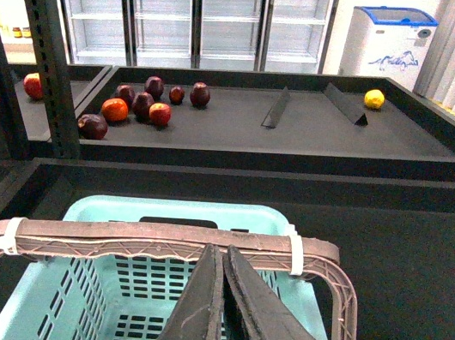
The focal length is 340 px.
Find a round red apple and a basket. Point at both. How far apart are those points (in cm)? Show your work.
Round red apple: pixel (159, 112), depth ≈ 115.3 cm
Basket: pixel (79, 320), depth ≈ 43.2 cm
Gap across the image ≈ 41.1 cm
Depth gap = 115.3 − 43.2 = 72.1 cm
Distance = √(gap across the image² + depth gap²) = √(41.1² + 72.1²) = 83.0 cm
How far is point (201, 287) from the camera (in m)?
0.079
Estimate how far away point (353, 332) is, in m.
0.242
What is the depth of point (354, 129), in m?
1.169
